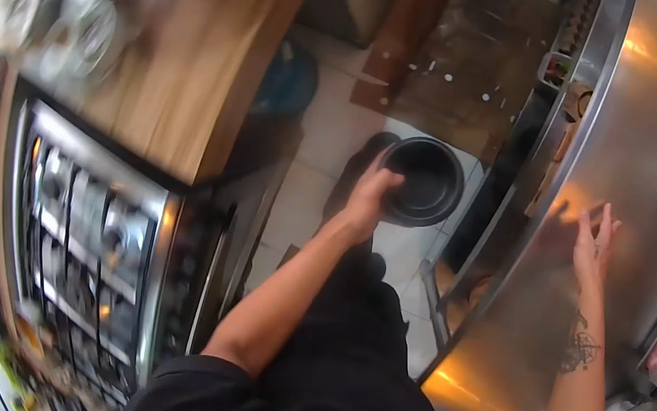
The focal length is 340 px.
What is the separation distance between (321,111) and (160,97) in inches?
35.96

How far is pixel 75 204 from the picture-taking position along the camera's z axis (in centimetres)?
60.6

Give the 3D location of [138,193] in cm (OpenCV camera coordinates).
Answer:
(-35.3, -2.0, 55.5)

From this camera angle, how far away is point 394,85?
1.217 metres

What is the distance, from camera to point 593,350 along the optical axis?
337 mm

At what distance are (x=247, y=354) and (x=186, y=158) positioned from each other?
0.928 ft

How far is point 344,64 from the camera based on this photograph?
1.222m

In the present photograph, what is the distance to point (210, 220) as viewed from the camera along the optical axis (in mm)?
690

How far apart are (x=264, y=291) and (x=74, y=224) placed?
0.537 m

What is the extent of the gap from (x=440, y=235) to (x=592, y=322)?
93.2 centimetres

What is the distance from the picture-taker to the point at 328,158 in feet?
4.363

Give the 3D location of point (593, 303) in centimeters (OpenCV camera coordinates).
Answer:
(39.3, 15.2, 37.9)

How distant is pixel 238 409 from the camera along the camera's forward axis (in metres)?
0.206

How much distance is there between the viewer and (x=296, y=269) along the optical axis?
0.457 meters

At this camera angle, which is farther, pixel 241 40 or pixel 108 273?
pixel 108 273

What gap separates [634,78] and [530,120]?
0.481m

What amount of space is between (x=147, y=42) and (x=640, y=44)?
0.926m

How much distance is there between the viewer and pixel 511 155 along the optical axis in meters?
0.963

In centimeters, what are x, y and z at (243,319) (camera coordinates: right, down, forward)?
(-11.1, 14.6, 41.2)
